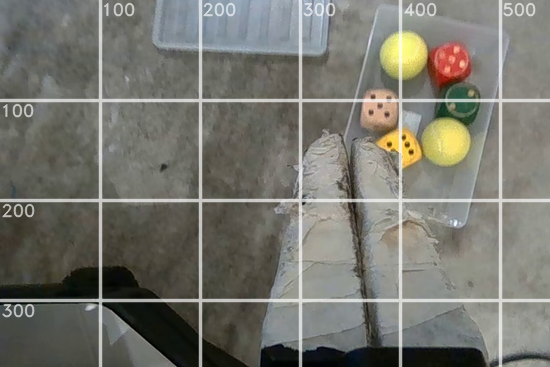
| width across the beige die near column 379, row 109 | 2.2 in. |
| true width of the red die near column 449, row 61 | 2.3 in. |
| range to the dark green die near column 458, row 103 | 22.1 in. |
